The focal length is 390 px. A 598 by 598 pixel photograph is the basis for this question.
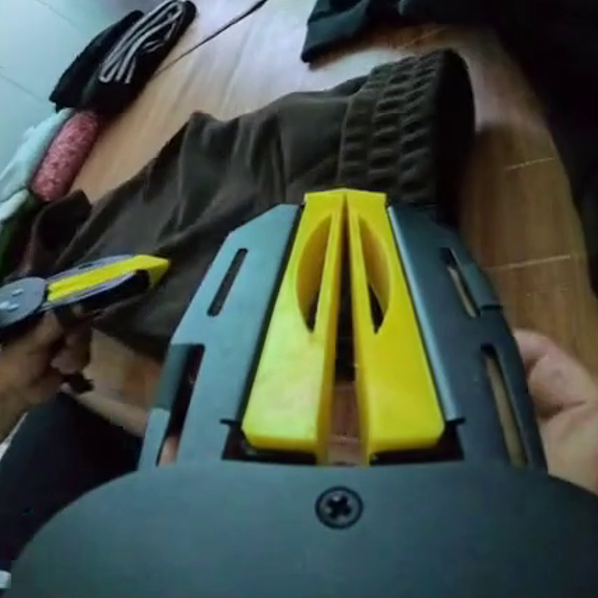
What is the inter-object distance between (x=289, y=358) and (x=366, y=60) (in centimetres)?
38.3

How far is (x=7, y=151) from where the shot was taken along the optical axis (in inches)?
60.54

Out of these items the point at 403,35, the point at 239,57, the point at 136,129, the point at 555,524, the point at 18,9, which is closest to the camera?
the point at 555,524

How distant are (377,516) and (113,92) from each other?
3.762ft

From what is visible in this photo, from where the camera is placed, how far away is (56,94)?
1018 millimetres

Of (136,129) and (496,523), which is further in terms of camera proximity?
(136,129)

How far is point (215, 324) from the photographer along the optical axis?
83 millimetres

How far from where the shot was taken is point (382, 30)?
35.0cm

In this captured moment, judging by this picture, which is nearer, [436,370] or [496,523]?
[496,523]

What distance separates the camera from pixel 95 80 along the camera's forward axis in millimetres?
865

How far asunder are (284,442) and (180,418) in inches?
0.83

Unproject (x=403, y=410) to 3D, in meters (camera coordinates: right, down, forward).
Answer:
(0.018, 0.020, 0.068)

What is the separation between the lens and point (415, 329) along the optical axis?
79 mm

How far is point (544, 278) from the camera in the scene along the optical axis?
177 millimetres

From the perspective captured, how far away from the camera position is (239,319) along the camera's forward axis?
0.272 ft

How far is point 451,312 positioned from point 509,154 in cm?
18.7

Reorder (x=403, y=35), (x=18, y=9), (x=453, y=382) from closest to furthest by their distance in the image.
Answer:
(x=453, y=382), (x=403, y=35), (x=18, y=9)

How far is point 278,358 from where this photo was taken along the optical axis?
0.077 metres

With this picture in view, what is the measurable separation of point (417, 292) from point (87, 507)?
0.075 metres

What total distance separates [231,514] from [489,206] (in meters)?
0.217

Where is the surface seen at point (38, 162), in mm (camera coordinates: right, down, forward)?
(-771, -351, 952)

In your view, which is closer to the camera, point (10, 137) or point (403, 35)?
point (403, 35)

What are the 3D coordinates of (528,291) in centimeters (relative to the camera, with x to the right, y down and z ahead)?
(11.9, 0.0, 18.2)
